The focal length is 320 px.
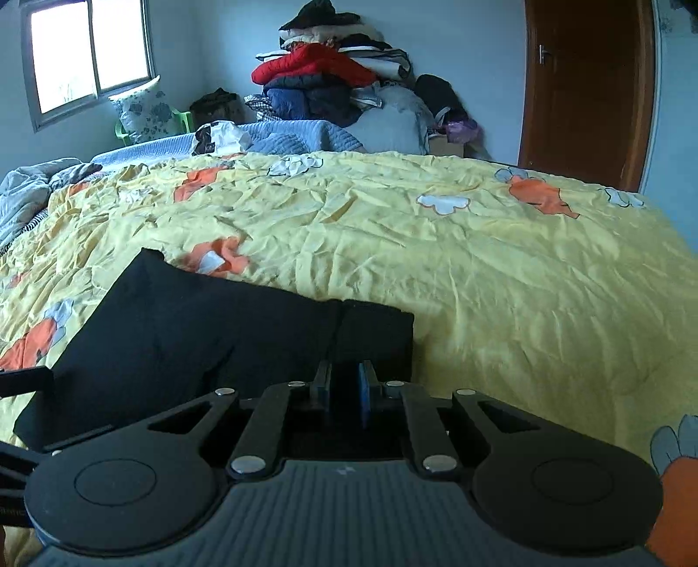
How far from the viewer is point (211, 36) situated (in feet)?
6.614

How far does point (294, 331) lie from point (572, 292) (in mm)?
230

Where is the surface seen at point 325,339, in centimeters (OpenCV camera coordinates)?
(-1.2, 2.7, 18.4)

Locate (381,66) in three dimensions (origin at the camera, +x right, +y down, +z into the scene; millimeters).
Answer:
(203, -1321, 1573)

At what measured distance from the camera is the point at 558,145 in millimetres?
1710

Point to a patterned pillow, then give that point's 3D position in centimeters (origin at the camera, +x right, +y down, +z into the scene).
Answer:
[144,113], at (-139.0, -123.0, 167.9)

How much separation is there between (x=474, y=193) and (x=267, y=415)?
39.7 cm

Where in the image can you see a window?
[87, 52]

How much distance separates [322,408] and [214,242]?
12.02 inches

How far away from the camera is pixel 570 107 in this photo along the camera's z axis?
151.4 centimetres

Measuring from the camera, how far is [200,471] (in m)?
0.050

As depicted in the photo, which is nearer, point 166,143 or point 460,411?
point 460,411

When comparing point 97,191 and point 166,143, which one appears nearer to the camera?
point 97,191

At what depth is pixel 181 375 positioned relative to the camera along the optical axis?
176mm

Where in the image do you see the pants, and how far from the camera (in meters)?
(196, 339), 0.197 meters

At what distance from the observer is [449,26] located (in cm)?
153.0

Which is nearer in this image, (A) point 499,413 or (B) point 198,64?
(A) point 499,413

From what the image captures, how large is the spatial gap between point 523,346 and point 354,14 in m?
2.394

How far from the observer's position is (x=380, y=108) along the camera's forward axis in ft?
5.383

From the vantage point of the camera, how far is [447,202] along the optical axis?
1.225 feet
